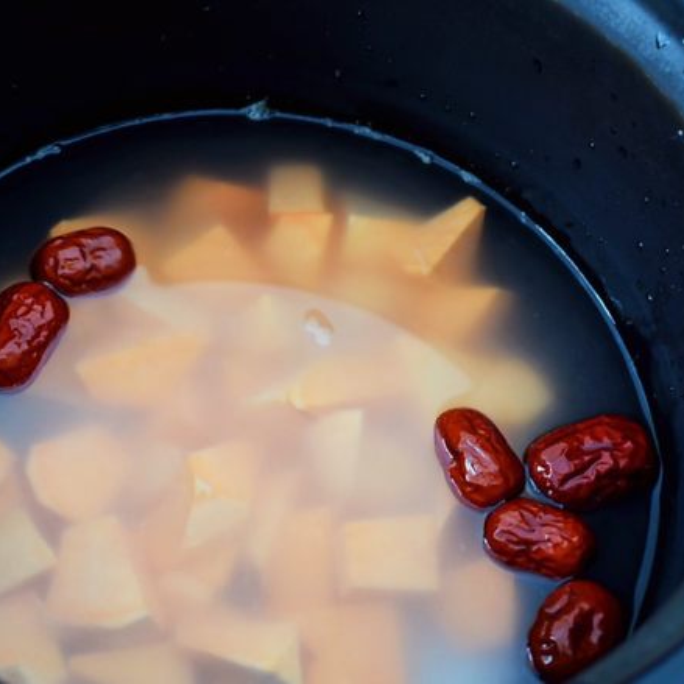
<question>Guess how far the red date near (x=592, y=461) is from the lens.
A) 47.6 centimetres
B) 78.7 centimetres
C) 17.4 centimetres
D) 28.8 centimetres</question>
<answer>A) 47.6 centimetres</answer>
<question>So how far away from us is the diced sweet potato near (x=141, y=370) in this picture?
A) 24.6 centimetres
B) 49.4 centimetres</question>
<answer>B) 49.4 centimetres</answer>
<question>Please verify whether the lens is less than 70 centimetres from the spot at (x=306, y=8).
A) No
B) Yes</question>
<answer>B) Yes</answer>
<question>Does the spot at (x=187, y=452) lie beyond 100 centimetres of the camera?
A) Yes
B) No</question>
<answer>B) No</answer>
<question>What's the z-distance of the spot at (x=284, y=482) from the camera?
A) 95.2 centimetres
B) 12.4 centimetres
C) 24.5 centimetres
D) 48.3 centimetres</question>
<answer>D) 48.3 centimetres</answer>
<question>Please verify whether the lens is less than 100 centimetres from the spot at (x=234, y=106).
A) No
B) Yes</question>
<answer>B) Yes</answer>
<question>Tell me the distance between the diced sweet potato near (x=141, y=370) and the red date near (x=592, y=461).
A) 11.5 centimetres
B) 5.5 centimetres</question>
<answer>A) 11.5 centimetres</answer>
